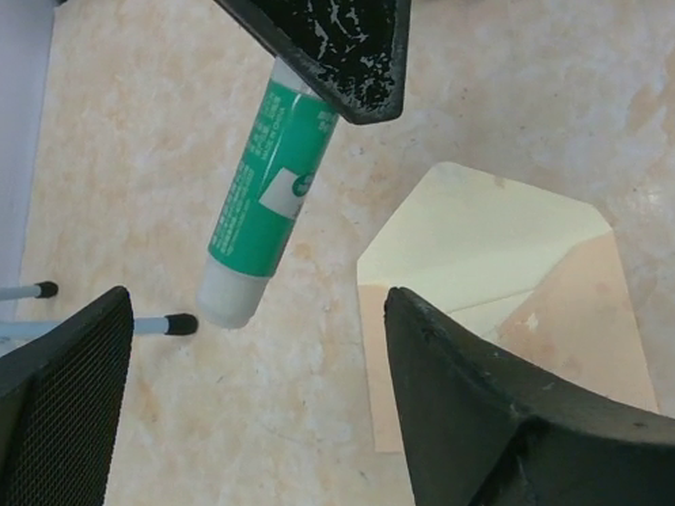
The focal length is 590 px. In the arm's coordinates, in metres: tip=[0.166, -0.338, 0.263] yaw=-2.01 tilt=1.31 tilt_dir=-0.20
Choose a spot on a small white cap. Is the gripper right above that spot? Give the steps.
Small white cap: at (231, 292)
Spot straight below the gripper: (261, 304)
Offset right in the image ≈ -0.008 m
Offset up in the image ≈ 0.004 m
Image right, in the arm's axes = (cos(yaw), sin(yaw)) = (cos(-2.01), sin(-2.01)) = (-0.425, -0.905)
Image up, in the arm's axes = (-sin(yaw), cos(yaw)) = (0.905, -0.425)
Move = offset right * image right + offset up * image up = -0.008 * (-0.425, -0.905) + 0.004 * (0.905, -0.425) = (0.007, 0.006) m
Goal = tip + move = (0.166, -0.338) + (0.007, 0.006) = (0.173, -0.332) m
Length of the move = sqrt(0.007^2 + 0.006^2) = 0.009 m
Lined up (within 0.02 m)? 0.009 < 0.02, so yes
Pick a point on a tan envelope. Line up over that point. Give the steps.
Tan envelope: at (500, 248)
Spot straight below the gripper: (261, 304)
Offset right in the image ≈ -0.019 m (measured in the arm's xy plane; from this camera angle, the point appears right of the landing spot)
Offset up in the image ≈ 0.077 m
Image right, in the arm's axes = (cos(yaw), sin(yaw)) = (cos(-2.01), sin(-2.01)) = (-0.425, -0.905)
Image up, in the arm's axes = (-sin(yaw), cos(yaw)) = (0.905, -0.425)
Move = offset right * image right + offset up * image up = -0.019 * (-0.425, -0.905) + 0.077 * (0.905, -0.425) = (0.078, -0.016) m
Goal = tip + move = (0.166, -0.338) + (0.078, -0.016) = (0.244, -0.354) m
Length of the move = sqrt(0.078^2 + (-0.016)^2) = 0.080 m
Lined up before the move (within 0.02 m)? 0.080 >= 0.02, so no
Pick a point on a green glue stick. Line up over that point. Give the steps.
Green glue stick: at (291, 132)
Spot straight below the gripper: (261, 304)
Offset right in the image ≈ 0.022 m
Offset up in the image ≈ 0.035 m
Image right, in the arm's axes = (cos(yaw), sin(yaw)) = (cos(-2.01), sin(-2.01)) = (-0.425, -0.905)
Image up, in the arm's axes = (-sin(yaw), cos(yaw)) = (0.905, -0.425)
Move = offset right * image right + offset up * image up = 0.022 * (-0.425, -0.905) + 0.035 * (0.905, -0.425) = (0.022, -0.035) m
Goal = tip + move = (0.166, -0.338) + (0.022, -0.035) = (0.188, -0.373) m
Length of the move = sqrt(0.022^2 + (-0.035)^2) = 0.041 m
Lined up before the move (within 0.02 m)? 0.041 >= 0.02, so no
